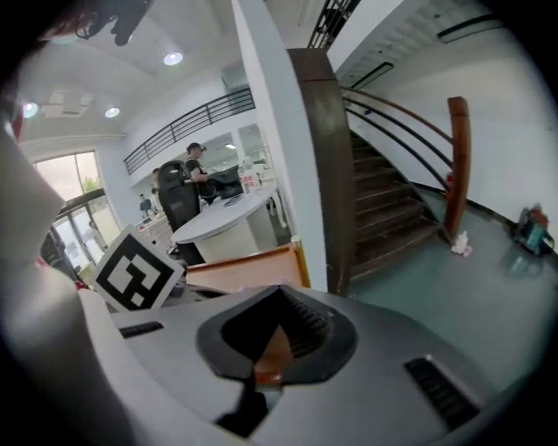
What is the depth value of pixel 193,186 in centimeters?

Approximately 82.7 cm

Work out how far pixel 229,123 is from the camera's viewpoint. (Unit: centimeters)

Approximately 309.9 cm

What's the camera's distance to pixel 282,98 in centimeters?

Approximately 31.0 cm

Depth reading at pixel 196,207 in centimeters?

Approximately 84.0 cm

